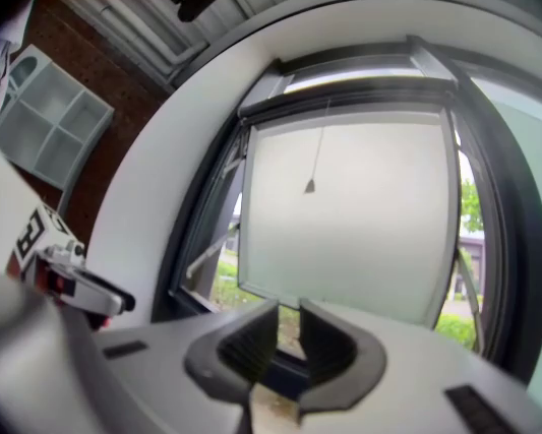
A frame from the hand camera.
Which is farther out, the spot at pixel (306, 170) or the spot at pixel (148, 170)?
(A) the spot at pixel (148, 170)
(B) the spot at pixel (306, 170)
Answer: B
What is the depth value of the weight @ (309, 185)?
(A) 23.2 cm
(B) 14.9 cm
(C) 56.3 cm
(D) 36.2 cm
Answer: C
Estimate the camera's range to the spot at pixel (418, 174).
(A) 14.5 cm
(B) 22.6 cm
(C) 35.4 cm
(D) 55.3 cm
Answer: C
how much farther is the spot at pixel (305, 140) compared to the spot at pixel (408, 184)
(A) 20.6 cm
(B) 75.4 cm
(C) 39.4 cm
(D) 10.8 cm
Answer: A
